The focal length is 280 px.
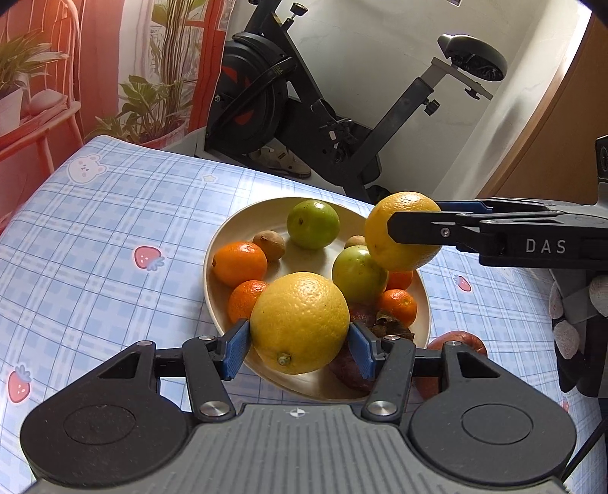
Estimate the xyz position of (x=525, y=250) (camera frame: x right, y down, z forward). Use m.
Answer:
(0.095, -0.002, 0.091)

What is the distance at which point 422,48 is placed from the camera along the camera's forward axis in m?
0.777

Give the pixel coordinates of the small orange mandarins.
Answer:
[239,262]

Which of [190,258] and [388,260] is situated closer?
[388,260]

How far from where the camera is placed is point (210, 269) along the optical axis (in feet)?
0.647

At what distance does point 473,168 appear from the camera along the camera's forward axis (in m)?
0.691

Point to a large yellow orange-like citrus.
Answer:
(300,323)

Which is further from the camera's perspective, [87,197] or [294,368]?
[87,197]

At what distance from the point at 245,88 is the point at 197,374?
103.4cm

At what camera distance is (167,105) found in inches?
27.44

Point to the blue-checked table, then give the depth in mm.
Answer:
[114, 228], 222 mm

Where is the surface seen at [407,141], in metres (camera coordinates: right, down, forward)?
(0.452, -0.472, 1.050)

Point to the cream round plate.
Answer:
[222,240]

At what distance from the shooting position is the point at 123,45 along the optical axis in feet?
1.428

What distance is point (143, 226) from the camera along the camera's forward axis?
0.770 ft

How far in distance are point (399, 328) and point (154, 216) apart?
0.232 meters

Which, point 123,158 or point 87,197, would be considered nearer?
point 87,197

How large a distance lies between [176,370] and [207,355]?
0.014 m

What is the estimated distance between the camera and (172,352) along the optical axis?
0.299ft

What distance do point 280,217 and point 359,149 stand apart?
28.11 inches

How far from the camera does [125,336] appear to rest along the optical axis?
0.554 feet
